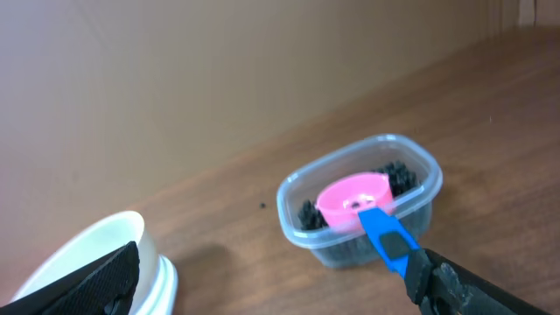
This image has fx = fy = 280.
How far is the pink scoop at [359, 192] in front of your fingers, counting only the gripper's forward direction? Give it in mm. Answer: approximately 198 mm
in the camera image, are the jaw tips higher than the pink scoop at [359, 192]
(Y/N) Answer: N
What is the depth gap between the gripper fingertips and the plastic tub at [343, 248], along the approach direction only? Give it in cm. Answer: approximately 13.6 cm
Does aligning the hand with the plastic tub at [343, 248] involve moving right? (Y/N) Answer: Y
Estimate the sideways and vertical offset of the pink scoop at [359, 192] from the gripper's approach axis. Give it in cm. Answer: 8.9 cm to the right / 9.5 cm down
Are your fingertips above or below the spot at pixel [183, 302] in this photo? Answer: above
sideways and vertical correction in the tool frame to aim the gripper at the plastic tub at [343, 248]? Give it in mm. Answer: 62 mm to the right / 118 mm down
